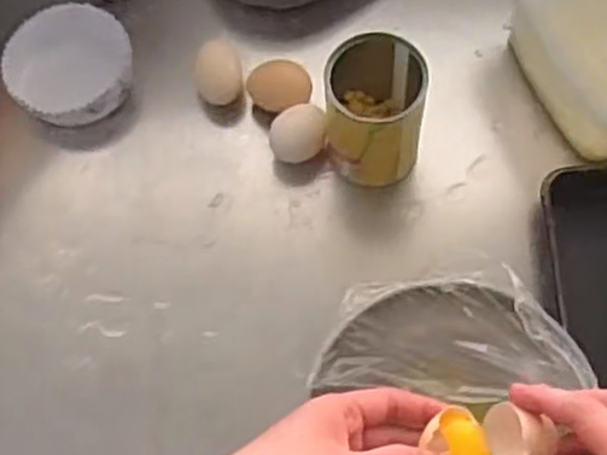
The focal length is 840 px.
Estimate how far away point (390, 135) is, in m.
0.612
